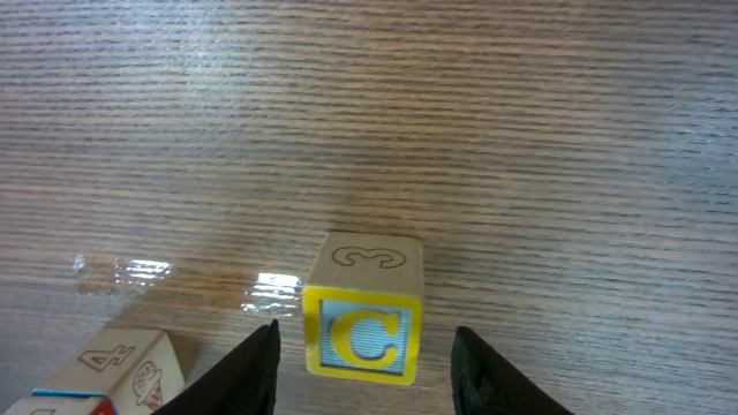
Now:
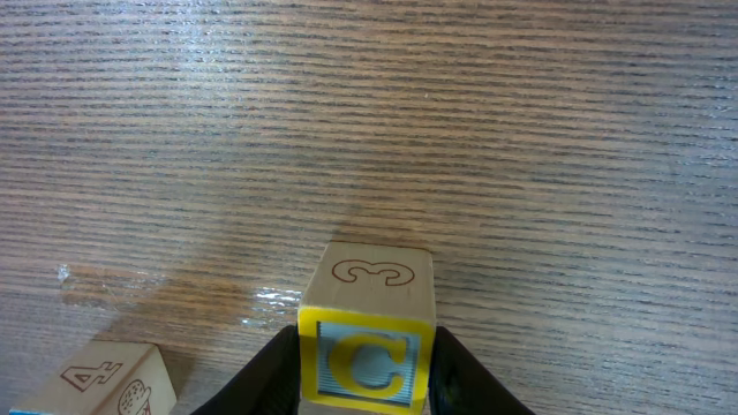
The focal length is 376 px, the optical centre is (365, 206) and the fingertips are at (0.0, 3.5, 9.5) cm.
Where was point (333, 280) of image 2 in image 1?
[334, 264]
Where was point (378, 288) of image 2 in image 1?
[374, 270]
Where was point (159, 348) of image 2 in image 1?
[168, 333]
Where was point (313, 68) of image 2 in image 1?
[310, 72]
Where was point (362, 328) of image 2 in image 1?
[359, 305]
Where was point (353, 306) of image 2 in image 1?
[351, 285]
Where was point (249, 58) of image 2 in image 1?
[253, 63]
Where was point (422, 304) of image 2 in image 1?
[412, 283]
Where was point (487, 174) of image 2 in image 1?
[468, 166]
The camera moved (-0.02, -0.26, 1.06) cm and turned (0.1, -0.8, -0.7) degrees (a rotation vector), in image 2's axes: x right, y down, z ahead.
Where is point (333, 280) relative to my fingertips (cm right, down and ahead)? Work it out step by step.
Same point in image 1: (334, 264)
Lens distortion: small
With the camera's turn undone = (334, 264) rotated by (-0.1, 0.8, 0.7) degrees = (339, 264)
Shift in y = 264 - 280 = -16 px
Pixels from centre = 264 - 206 = 58 px
Depth = (focal length · move down - pixels from centre · move ahead) / shift = (376 · (-0.26) - 58 · 1.06) / (-16) = (-97.76 - 61.48) / (-16) = -159.24 / (-16) = 10.0 cm
Right of the camera = (x - centre x) · depth / focal length = (333 - 365) · 10.0 / 376 = -0.9 cm
Down from the camera = (y - centre y) · depth / focal length = (280 - 206) · 10.0 / 376 = 2.0 cm
Offset = (right, down, depth) - fingertips = (-0.9, 2.0, 10.0) - (0.0, 3.5, 9.5) = (-0.9, -1.5, 0.5) cm
Between the fingers? maybe
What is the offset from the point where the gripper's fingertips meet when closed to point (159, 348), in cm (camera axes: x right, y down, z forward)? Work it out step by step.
Same point in image 1: (168, 333)
Lens distortion: small
With the camera's turn undone = (168, 333) rotated by (-0.1, 0.8, 0.7) degrees = (173, 330)
Shift in y = 330 - 348 = -18 px
Pixels from centre = 330 - 206 = 124 px
Depth = (focal length · move down - pixels from centre · move ahead) / shift = (376 · (-0.26) - 124 · 1.06) / (-18) = (-97.76 - 131.44) / (-18) = -229.2 / (-18) = 12.7 cm
Right of the camera = (x - centre x) · depth / focal length = (159 - 365) · 12.7 / 376 = -7.0 cm
Down from the camera = (y - centre y) · depth / focal length = (348 - 206) · 12.7 / 376 = 4.8 cm
Offset = (right, down, depth) - fingertips = (-7.0, 4.8, 12.7) - (0.0, 3.5, 9.5) = (-7.0, 1.3, 3.2) cm
Between the fingers? no
